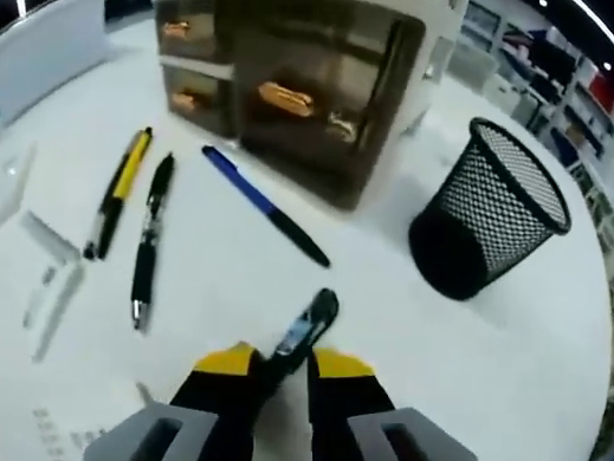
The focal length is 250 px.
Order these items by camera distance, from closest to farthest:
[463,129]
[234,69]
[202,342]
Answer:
[202,342] → [234,69] → [463,129]

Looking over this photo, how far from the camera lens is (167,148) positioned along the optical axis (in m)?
0.197

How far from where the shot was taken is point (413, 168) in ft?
0.763

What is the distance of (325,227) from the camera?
17.4 cm

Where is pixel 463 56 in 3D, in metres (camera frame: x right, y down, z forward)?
(1.035, -1.118, 1.080)

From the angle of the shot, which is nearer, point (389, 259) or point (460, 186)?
point (460, 186)

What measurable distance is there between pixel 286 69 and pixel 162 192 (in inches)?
4.81

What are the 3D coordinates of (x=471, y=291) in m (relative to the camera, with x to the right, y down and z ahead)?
(0.120, 0.043, 0.149)

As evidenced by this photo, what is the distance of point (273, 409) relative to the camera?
10.4cm

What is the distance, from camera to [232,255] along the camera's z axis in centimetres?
15.1

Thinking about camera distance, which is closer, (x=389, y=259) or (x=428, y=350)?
(x=428, y=350)

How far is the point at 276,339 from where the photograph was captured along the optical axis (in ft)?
0.416

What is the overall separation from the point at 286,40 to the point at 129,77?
0.400m

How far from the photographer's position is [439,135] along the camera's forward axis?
0.293m

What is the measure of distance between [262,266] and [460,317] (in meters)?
0.146

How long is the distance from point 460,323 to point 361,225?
0.346ft

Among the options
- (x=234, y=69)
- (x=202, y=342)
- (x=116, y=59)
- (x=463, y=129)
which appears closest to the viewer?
(x=202, y=342)

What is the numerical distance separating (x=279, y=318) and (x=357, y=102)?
0.124 meters

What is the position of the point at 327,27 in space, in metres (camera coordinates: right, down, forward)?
(0.012, -0.099, 0.092)

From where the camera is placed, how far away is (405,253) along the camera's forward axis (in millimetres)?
172

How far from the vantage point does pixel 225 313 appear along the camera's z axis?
5.10 inches

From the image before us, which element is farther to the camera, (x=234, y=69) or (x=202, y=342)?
(x=234, y=69)
